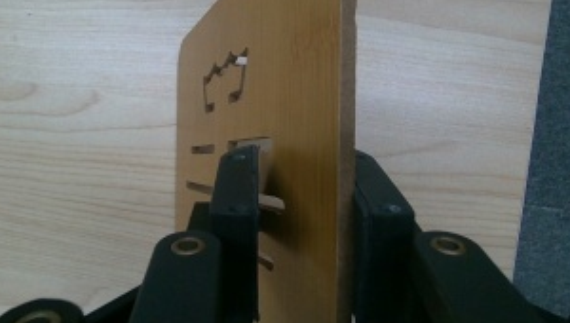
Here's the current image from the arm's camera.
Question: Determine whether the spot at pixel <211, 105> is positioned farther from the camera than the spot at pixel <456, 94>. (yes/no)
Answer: no

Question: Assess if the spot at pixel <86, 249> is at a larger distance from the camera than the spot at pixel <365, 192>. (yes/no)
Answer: yes

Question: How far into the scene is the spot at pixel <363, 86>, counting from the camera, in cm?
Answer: I'd estimate 20.3 cm.

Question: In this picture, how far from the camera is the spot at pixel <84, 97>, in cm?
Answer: It's about 20.3 cm away.

